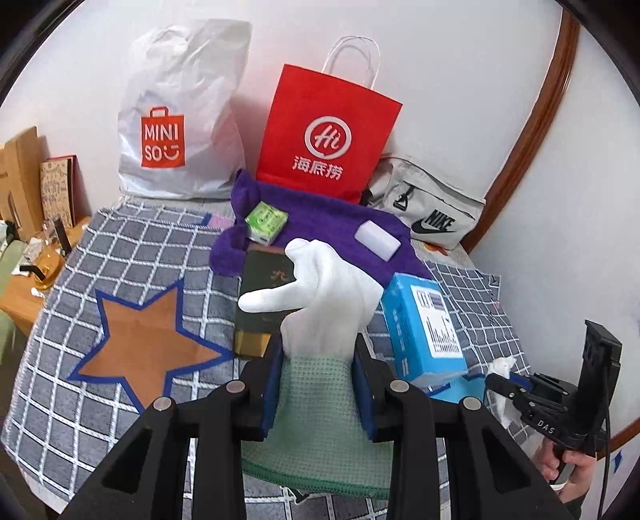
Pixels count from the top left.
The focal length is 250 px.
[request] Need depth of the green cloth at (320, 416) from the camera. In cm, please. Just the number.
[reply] 8
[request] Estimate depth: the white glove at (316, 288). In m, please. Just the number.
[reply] 0.12
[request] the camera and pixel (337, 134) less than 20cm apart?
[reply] no
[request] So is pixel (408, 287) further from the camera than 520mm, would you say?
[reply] no
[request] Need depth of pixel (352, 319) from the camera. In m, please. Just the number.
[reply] 0.11
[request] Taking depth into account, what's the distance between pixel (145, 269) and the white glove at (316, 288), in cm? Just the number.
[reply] 28
